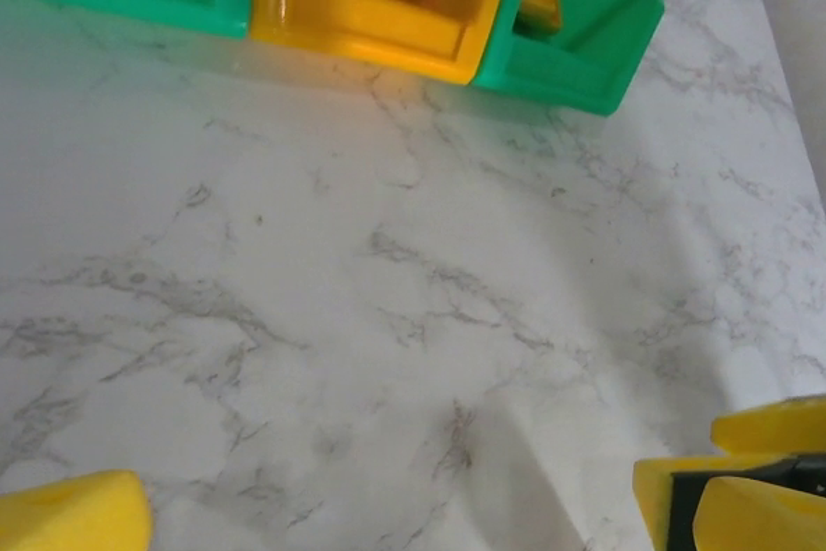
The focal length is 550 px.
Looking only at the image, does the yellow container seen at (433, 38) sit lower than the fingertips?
no
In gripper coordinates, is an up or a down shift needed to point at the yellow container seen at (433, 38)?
up
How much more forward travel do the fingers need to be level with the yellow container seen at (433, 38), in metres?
0.238 m
